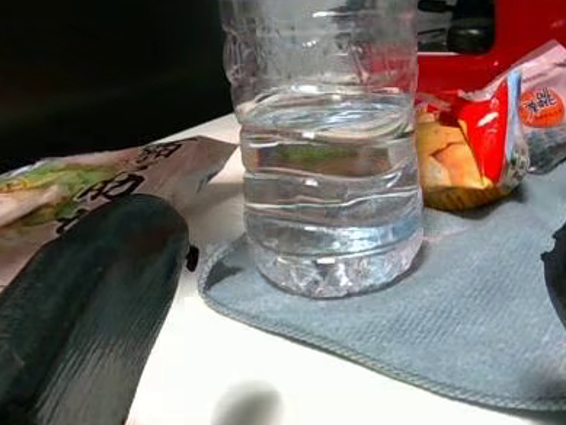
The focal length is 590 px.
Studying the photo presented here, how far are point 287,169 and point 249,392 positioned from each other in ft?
0.211

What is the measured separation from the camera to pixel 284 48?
162 millimetres

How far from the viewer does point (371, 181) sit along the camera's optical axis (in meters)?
0.178

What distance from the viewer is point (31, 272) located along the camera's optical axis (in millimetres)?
72

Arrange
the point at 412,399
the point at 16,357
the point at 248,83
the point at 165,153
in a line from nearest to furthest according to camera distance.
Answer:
the point at 16,357 < the point at 412,399 < the point at 248,83 < the point at 165,153

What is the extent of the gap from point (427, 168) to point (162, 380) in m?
0.128

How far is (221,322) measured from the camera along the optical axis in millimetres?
187

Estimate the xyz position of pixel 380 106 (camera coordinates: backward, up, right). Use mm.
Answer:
(-171, 31, 29)

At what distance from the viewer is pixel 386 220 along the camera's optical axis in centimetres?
18.4

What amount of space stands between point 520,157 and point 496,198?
0.020m

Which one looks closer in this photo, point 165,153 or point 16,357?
point 16,357

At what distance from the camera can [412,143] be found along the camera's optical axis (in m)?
0.186

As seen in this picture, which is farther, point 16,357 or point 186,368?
point 186,368

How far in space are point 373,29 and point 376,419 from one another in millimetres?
103

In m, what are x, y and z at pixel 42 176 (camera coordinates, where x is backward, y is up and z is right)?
(-0.266, 0.016, -0.106)

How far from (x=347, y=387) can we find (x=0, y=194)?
0.558 feet

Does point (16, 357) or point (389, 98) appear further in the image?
point (389, 98)

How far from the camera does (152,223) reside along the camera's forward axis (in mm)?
92

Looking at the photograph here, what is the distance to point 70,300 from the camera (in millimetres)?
68

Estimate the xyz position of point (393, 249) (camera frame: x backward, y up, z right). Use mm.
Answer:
(-188, -12, 36)

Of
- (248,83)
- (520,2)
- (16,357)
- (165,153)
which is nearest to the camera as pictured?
(16,357)

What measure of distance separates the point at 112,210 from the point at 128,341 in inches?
0.76

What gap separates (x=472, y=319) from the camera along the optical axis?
6.62 inches
